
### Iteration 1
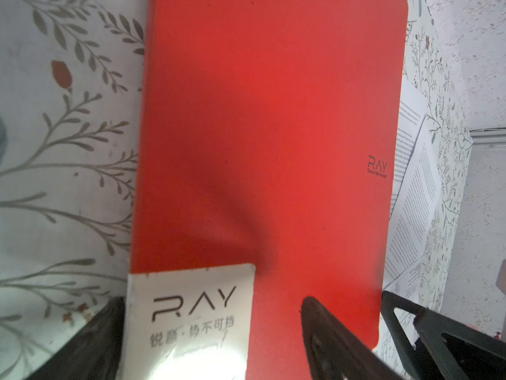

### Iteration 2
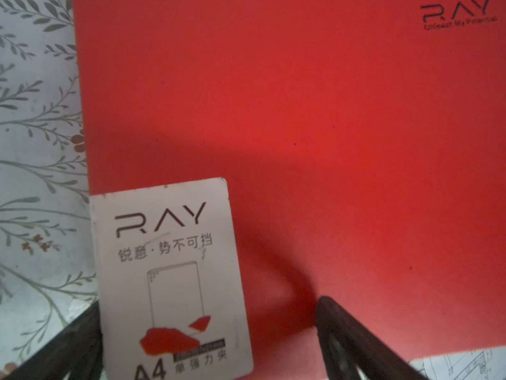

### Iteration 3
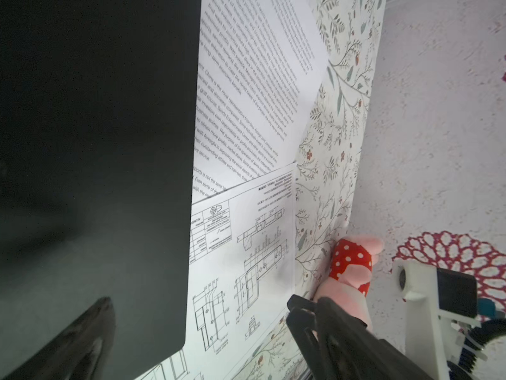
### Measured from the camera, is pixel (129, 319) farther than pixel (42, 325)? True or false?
true

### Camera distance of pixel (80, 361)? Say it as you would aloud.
six centimetres

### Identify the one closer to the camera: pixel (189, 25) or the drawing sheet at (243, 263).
pixel (189, 25)

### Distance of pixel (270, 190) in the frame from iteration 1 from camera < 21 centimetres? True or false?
true

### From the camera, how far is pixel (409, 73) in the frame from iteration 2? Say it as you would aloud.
twelve centimetres

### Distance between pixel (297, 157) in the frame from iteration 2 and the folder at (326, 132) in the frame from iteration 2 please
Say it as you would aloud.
two centimetres

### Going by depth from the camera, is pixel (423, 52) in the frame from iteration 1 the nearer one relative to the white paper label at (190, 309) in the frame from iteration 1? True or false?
false

